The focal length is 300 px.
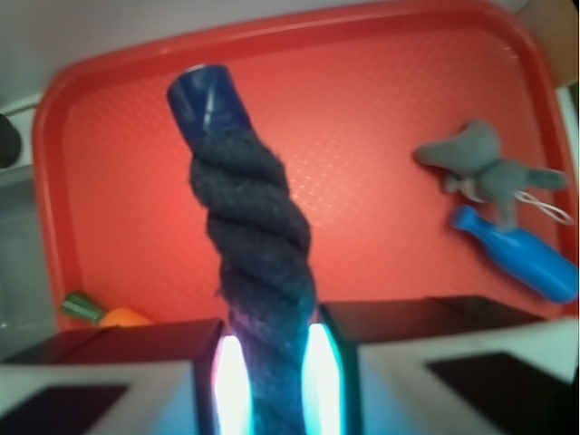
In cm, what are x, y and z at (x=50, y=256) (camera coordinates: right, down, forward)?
(-16.8, 2.5, 21.3)

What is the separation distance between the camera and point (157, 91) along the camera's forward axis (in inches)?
9.00

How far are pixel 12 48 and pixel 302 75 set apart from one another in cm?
21.7

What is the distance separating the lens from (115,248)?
228 millimetres

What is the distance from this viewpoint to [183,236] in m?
0.23

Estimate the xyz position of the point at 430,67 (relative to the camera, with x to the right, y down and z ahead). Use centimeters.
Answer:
(12.1, -12.0, 22.4)

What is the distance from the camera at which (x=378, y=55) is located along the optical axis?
0.736ft

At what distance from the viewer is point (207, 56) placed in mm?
225

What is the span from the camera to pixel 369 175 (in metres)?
0.22

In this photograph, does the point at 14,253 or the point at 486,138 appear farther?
the point at 14,253

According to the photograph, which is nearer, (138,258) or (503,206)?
(503,206)

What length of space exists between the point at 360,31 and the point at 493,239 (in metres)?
0.18

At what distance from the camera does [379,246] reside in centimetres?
22.4

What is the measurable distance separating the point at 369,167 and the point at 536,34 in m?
0.18

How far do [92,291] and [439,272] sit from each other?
268 millimetres

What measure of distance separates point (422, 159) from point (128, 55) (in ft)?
0.77

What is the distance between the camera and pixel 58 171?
226 mm

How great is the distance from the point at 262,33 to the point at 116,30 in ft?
0.35

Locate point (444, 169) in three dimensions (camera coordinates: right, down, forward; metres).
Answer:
(0.128, -0.040, 0.221)

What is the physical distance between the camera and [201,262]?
0.742ft
